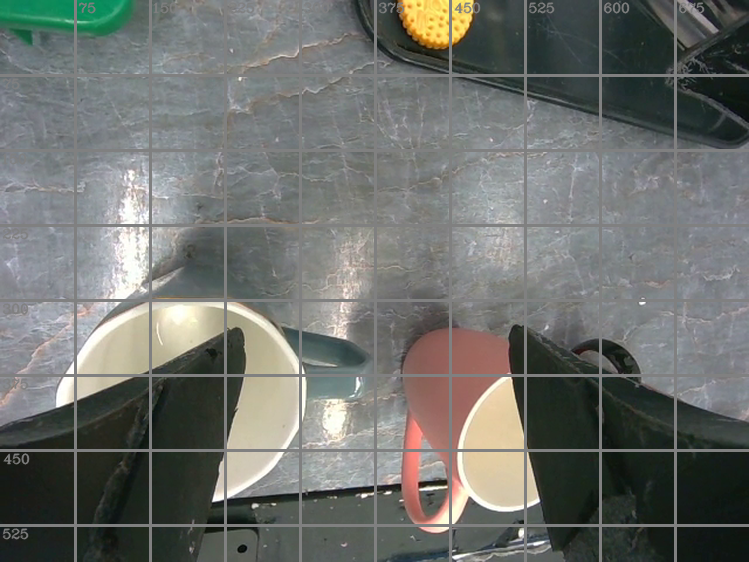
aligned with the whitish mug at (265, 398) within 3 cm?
no
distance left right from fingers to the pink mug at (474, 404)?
4.7 cm right
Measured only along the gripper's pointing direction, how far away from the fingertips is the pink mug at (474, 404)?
1.6 cm
